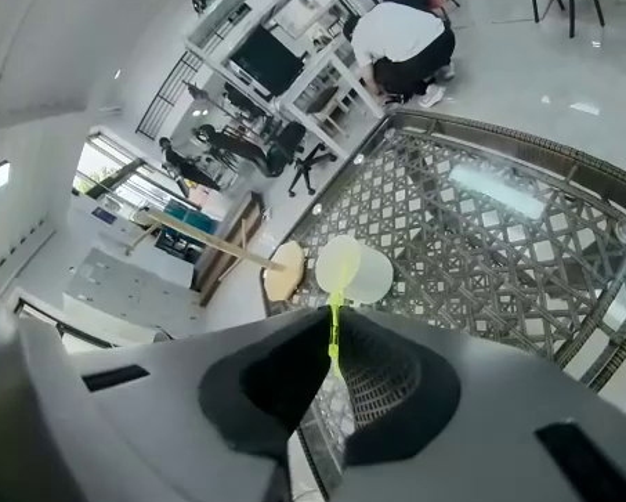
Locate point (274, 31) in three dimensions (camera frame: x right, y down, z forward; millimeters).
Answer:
(-421, -1895, 1226)

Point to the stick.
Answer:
(335, 321)

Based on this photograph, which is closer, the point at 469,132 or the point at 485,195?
the point at 485,195

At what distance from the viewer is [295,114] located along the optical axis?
1.28 m

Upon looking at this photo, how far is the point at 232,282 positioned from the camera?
2482 millimetres

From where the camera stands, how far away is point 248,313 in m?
1.98

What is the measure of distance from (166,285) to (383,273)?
3.29 metres

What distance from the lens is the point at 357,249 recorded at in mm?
260

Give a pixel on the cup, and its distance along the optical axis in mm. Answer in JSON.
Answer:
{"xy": [359, 271], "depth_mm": 256}

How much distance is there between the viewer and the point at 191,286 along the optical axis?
303.0cm

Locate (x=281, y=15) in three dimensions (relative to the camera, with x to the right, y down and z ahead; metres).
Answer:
(-0.924, -5.085, 2.862)

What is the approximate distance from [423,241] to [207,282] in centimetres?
308.7

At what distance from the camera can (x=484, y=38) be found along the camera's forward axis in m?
0.81

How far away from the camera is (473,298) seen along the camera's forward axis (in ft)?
0.70

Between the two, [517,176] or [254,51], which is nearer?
[517,176]

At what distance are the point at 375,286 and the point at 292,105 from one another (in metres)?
1.42

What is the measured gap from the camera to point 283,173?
250.3 cm

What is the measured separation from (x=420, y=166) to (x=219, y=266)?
111.08 inches

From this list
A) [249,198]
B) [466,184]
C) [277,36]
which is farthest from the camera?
[249,198]
